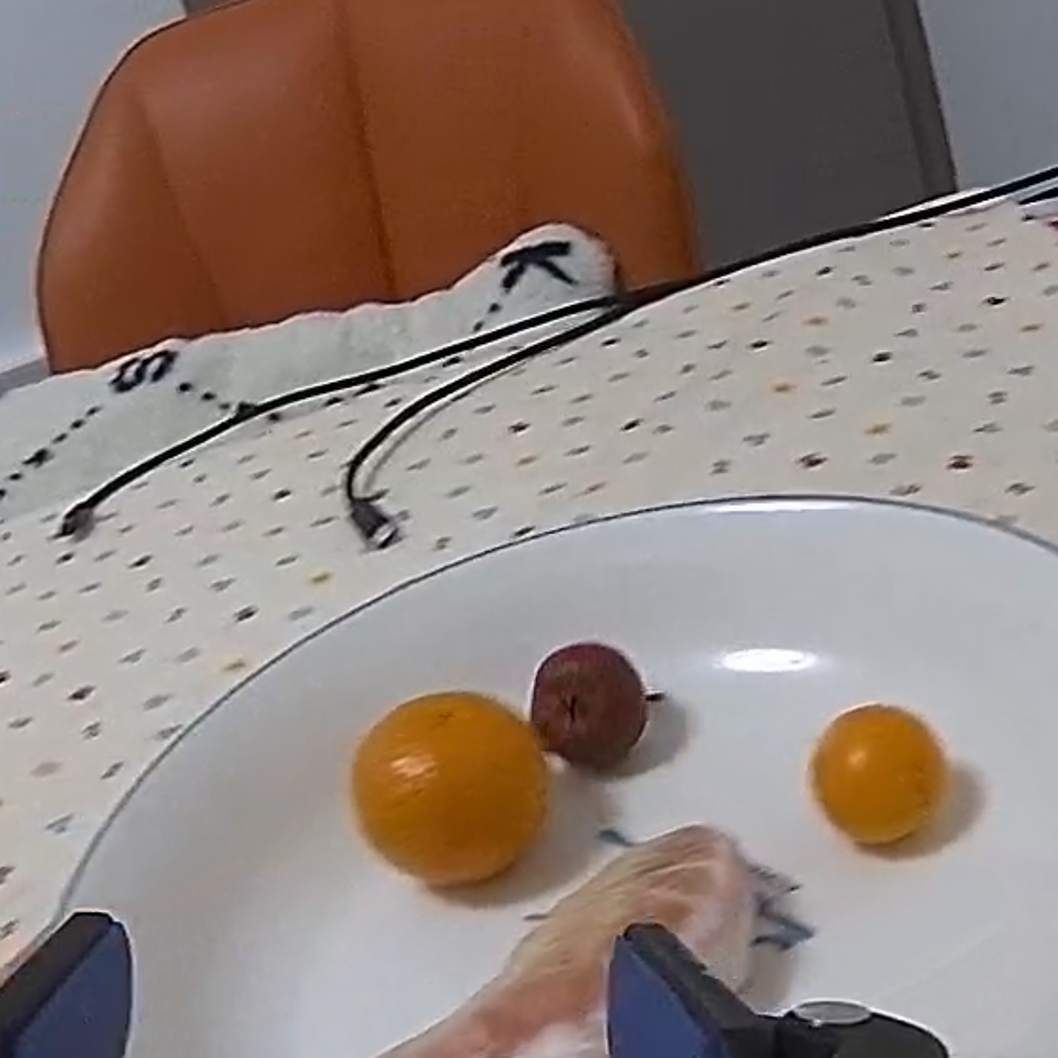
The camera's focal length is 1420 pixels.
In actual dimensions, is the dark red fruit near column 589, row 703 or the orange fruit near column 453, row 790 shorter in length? the dark red fruit
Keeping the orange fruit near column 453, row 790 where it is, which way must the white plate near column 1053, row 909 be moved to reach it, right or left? left
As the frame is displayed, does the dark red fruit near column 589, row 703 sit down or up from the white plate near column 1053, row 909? up
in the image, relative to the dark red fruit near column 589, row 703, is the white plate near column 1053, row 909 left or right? right
